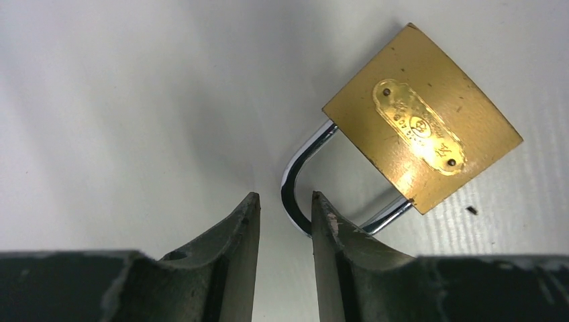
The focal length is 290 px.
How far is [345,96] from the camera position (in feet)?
0.407

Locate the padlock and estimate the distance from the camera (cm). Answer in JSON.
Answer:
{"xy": [421, 137], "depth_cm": 11.8}

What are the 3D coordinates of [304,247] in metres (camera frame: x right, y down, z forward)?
(0.009, 0.047, 0.157)

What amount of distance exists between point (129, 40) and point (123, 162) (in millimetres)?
70

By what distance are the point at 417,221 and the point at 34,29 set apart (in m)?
0.240

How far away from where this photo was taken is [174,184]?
16.8cm

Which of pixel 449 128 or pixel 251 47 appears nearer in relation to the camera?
pixel 449 128

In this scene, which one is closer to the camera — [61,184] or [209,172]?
[209,172]

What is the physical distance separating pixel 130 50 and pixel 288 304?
0.168 meters

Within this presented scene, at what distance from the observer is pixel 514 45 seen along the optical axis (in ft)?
0.390

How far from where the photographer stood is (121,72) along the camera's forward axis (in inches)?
6.38

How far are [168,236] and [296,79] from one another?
0.120 metres

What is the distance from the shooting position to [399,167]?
12.2 cm

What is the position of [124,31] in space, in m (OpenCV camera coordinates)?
(-0.090, -0.071, 0.157)

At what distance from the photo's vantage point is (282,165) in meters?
0.151

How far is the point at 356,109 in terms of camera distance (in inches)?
4.84

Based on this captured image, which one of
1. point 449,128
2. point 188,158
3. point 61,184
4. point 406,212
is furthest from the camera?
point 61,184

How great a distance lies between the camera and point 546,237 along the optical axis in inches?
5.10
